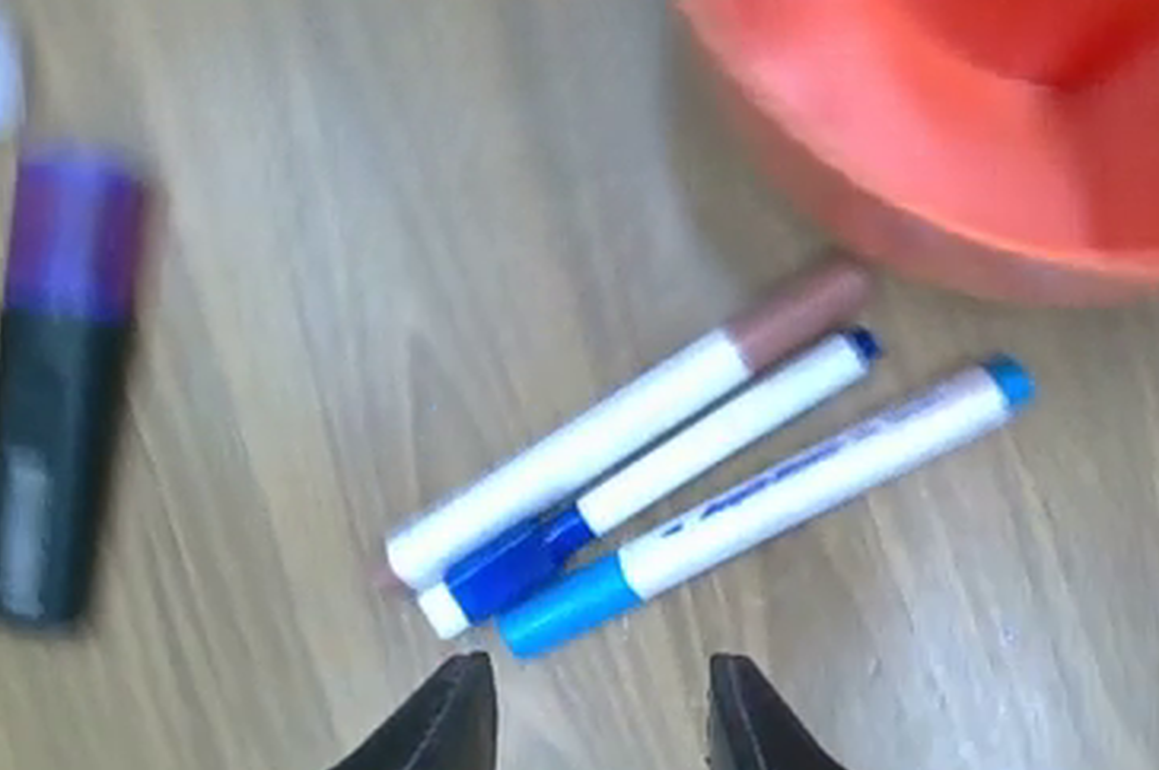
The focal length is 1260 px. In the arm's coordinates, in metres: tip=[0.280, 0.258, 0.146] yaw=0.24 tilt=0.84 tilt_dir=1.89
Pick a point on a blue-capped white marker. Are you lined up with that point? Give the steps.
Blue-capped white marker: at (982, 399)
Where the gripper would land if lowered straight down: (669, 591)
Error right in the picture ≈ 0.066 m
Error up in the picture ≈ 0.041 m
Picture right, in the arm's axes = (cos(yaw), sin(yaw)) = (cos(0.24), sin(0.24)) = (0.971, 0.238)
Picture up, in the arm's axes = (-sin(yaw), cos(yaw)) = (-0.238, 0.971)
Move = error right · picture right + error up · picture up = 0.066 · (0.971, 0.238) + 0.041 · (-0.238, 0.971) = (0.054, 0.056) m
Goal = tip + move = (0.280, 0.258) + (0.054, 0.056) = (0.334, 0.314) m
Distance to move = √(0.054² + 0.056²) = 0.078 m
Lined up (within 0.02 m)? 0.078 ≥ 0.02, so no
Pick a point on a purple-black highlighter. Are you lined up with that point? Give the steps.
Purple-black highlighter: at (78, 217)
Where the gripper would land if lowered straight down: (669, 591)
Error right in the picture ≈ -0.125 m
Error up in the picture ≈ 0.082 m
Picture right, in the arm's axes = (cos(yaw), sin(yaw)) = (cos(0.24), sin(0.24)) = (0.971, 0.238)
Picture up, in the arm's axes = (-sin(yaw), cos(yaw)) = (-0.238, 0.971)
Move = error right · picture right + error up · picture up = -0.125 · (0.971, 0.238) + 0.082 · (-0.238, 0.971) = (-0.141, 0.050) m
Goal = tip + move = (0.280, 0.258) + (-0.141, 0.050) = (0.139, 0.308) m
Distance to move = √((-0.141)² + 0.050²) = 0.150 m
Lined up (within 0.02 m)? 0.150 ≥ 0.02, so no
